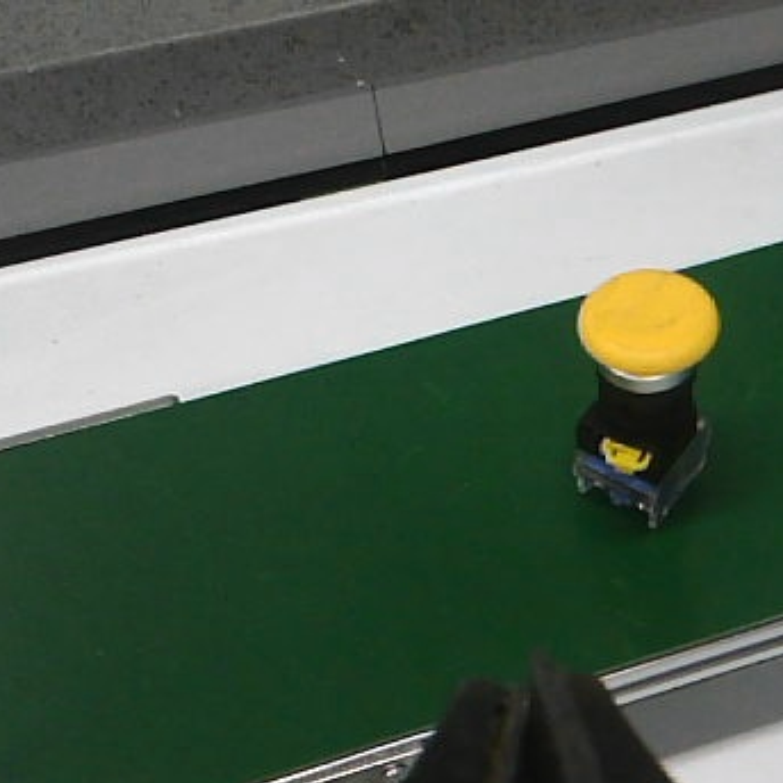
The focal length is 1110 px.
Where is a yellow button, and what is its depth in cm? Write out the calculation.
Position in the image: (647, 324)
Edges: (579, 322), (718, 322)
Apparent size = 718 - 579 = 139 px
Physical size ≈ 3.6 cm
Distance from the camera = focal length · physical size / apparent size = 1110 · 3.6 / 139 = 28.7 cm
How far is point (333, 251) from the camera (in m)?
0.538
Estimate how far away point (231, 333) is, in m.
0.508
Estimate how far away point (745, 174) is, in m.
0.551
